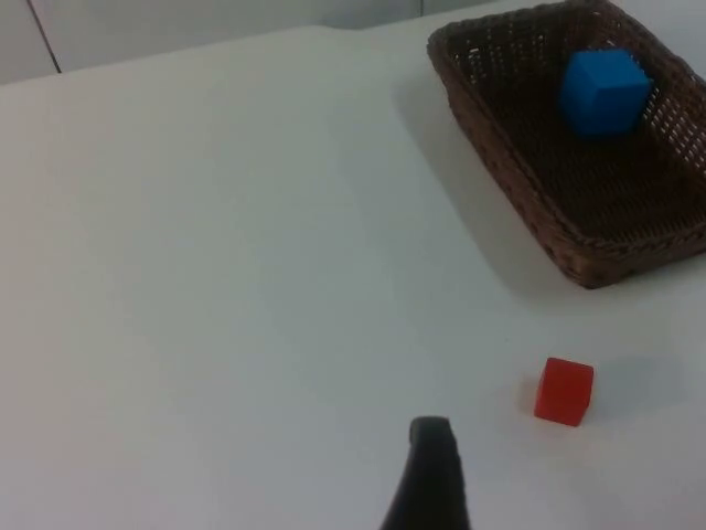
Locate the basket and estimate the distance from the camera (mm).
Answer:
(520, 166), 506 mm

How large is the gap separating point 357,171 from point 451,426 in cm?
26.1

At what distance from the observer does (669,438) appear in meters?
0.440

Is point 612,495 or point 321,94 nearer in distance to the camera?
point 612,495

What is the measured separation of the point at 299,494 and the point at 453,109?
1.227 feet

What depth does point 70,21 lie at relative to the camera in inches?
26.67

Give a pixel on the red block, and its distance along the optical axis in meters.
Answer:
(564, 392), 0.432 meters

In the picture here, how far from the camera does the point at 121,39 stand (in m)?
0.707

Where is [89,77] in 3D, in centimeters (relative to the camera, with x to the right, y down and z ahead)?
(-27.7, -20.7, 70.9)

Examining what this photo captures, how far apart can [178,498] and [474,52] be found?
1.527 ft

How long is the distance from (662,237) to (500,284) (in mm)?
119

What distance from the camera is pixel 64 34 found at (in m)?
0.685

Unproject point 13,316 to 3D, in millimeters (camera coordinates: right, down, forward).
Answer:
(-258, 29, 514)

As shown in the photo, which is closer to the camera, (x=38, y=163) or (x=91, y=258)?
(x=91, y=258)

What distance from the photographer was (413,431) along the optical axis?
1.455ft

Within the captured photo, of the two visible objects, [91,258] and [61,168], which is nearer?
[91,258]

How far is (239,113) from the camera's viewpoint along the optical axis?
0.668m

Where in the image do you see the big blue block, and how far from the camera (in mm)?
(602, 91), 571 mm

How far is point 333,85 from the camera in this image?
69.4 centimetres

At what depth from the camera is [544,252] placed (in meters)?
0.543
